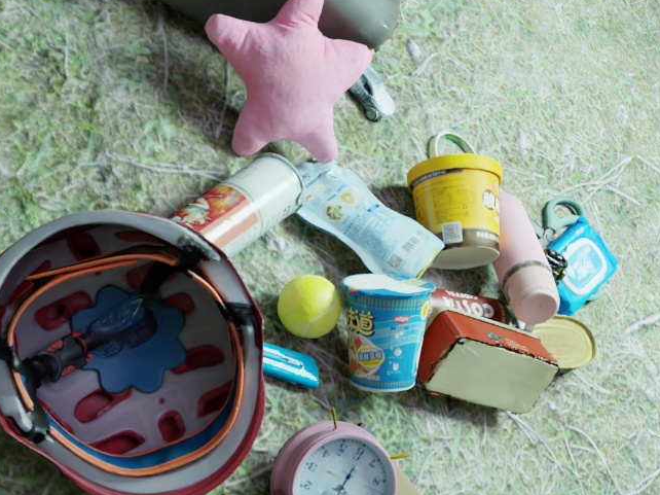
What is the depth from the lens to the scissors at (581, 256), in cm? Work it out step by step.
Opposite edges: (559, 196), (586, 302)
Real span across the line of sight: about 16.0 cm
Span in the image = sqrt((586 - 559)^2 + (302 - 196)^2) = 109 px
Focal length: about 940 px
Distance from the camera = focal length * real span / span in the image = 940 * 16.0 / 109 = 138.0 cm
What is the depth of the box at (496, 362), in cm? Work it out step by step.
Opposite edges: (422, 346), (553, 379)
Real span across the line of sight: about 15.6 cm
Span in the image = sqrt((553 - 422)^2 + (379 - 346)^2) = 135 px
Distance from the camera = focal length * real span / span in the image = 940 * 15.6 / 135 = 108.6 cm
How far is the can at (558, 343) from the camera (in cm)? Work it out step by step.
Opposite edges: (550, 318), (585, 365)
Real span across the line of sight: about 7.7 cm
Span in the image = sqrt((585 - 550)^2 + (365 - 318)^2) = 59 px
Distance from the camera = focal length * real span / span in the image = 940 * 7.7 / 59 = 122.7 cm
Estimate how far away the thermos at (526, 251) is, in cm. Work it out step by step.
Opposite edges: (499, 194), (545, 320)
Real span across the line of sight: about 17.0 cm
Span in the image = sqrt((545 - 499)^2 + (320 - 194)^2) = 134 px
Distance from the camera = focal length * real span / span in the image = 940 * 17.0 / 134 = 119.3 cm
